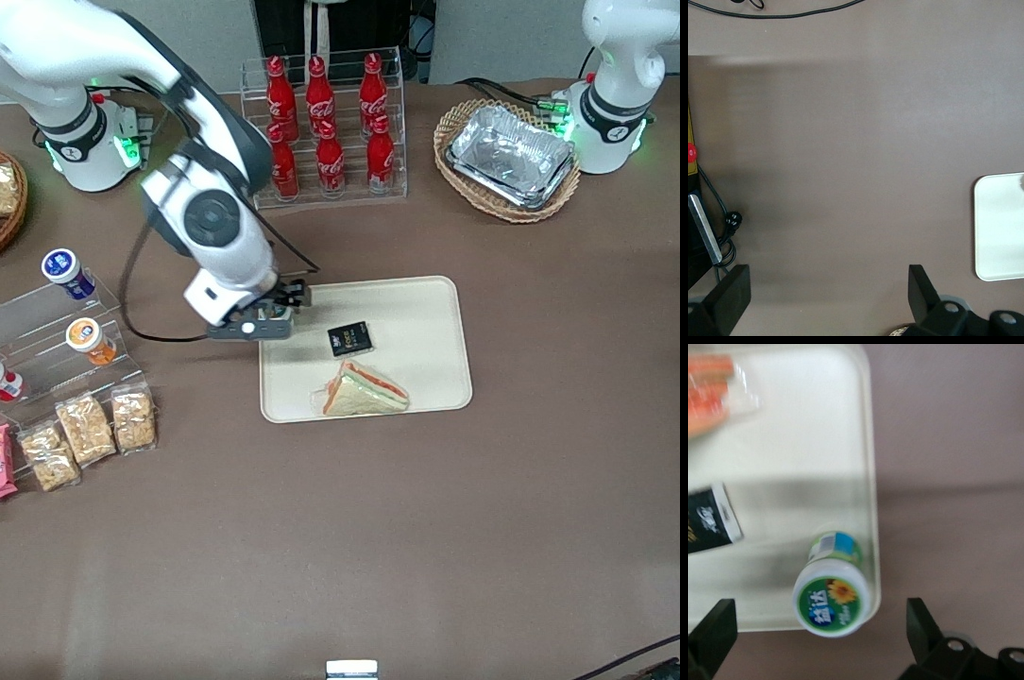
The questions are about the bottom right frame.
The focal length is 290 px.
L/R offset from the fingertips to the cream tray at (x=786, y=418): left by 1.5 inches
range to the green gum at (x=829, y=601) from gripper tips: 2.0 inches
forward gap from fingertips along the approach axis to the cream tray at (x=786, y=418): 4.3 inches
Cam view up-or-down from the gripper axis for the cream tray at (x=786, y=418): up
